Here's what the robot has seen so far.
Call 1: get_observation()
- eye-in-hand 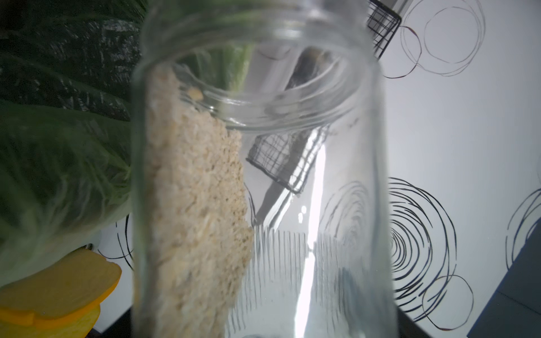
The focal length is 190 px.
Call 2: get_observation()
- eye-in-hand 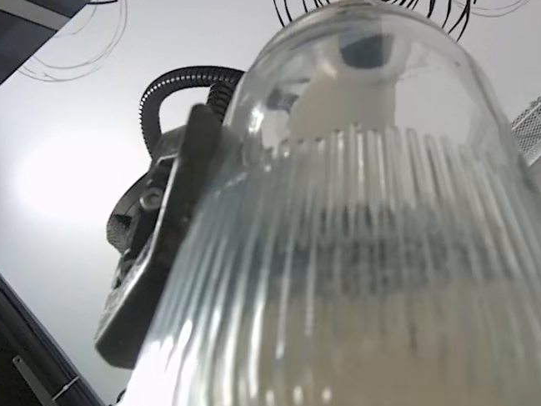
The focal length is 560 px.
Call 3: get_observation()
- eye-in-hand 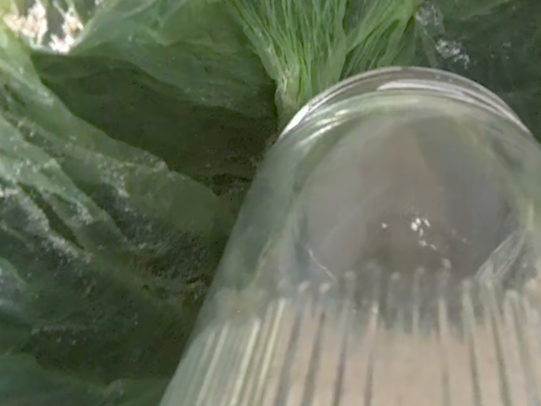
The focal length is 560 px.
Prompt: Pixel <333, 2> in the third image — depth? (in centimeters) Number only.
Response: 20.7

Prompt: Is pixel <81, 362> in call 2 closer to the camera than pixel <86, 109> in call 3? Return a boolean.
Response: false

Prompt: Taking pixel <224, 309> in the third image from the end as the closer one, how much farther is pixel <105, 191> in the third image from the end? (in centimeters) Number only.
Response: 4.2

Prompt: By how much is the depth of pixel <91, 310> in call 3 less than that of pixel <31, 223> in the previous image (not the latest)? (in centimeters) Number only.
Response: 75.9

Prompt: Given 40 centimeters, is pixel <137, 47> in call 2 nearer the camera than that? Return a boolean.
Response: false

